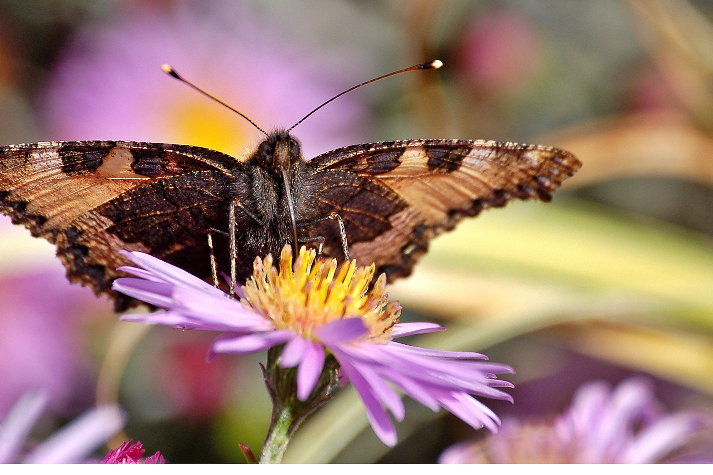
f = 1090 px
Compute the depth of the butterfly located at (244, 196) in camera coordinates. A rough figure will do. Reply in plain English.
I'd say 3 in.
